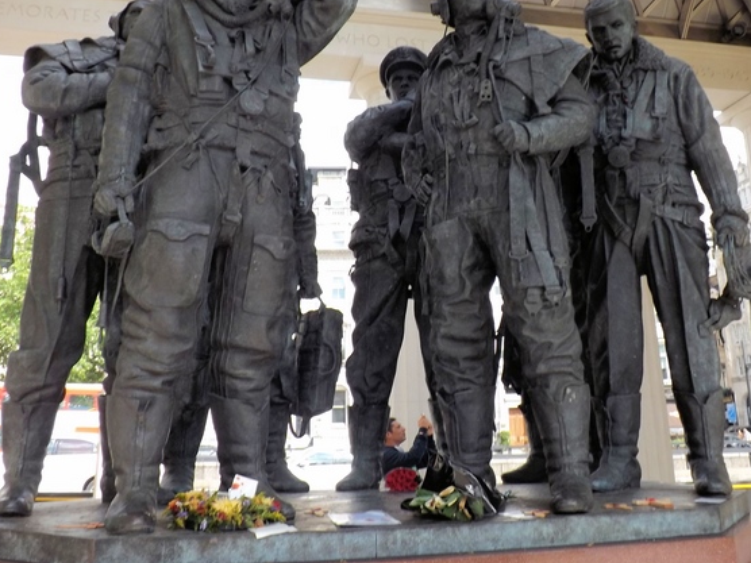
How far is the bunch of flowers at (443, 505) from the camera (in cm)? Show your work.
Opposite edges: (401, 502), (485, 511)
Physical size: about 35.2 cm
Apparent size = sqrt((485 - 401)^2 + (511 - 502)^2) = 84 px
Focal length: about 800 px
Distance from the camera = focal length * physical size / apparent size = 800 * 35.2 / 84 = 335.2 cm
